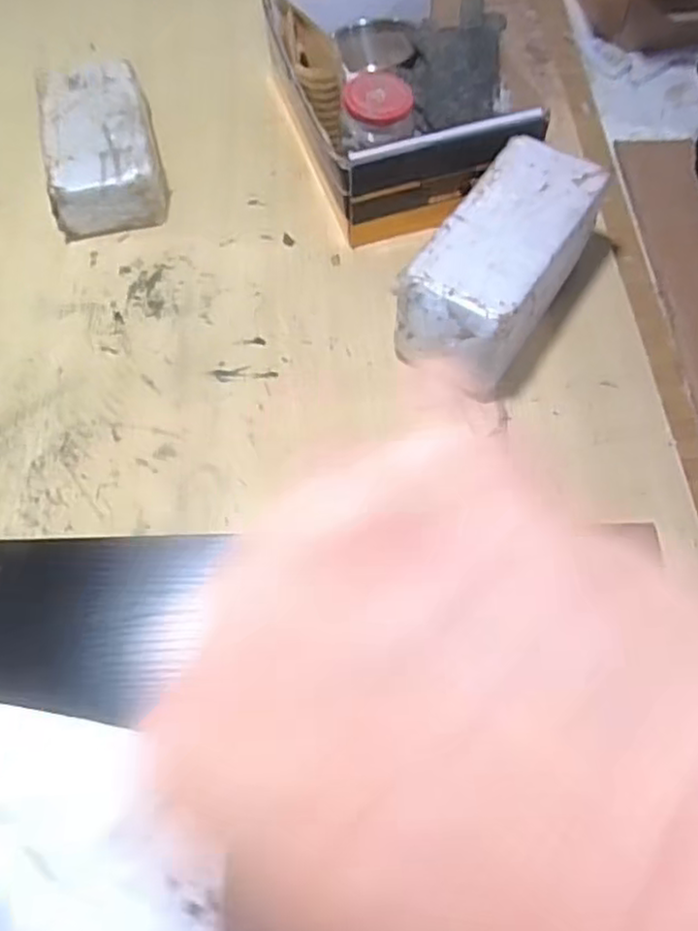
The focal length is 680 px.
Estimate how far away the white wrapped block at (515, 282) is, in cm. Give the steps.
Edge pixels: (550, 145), (410, 362)
Real size ≈ 23.6 cm
Size in the image = √((550 - 410)² + (362 - 145)²) = 258 px
Distance = focal length · real size / size in the image = 680 · 23.6 / 258 = 62.2 cm
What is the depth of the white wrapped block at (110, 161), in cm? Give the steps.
Edge pixels: (87, 64), (115, 233)
Real size ≈ 18.3 cm
Size in the image = √((115 - 87)² + (233 - 64)²) = 171 px
Distance = focal length · real size / size in the image = 680 · 18.3 / 171 = 72.8 cm
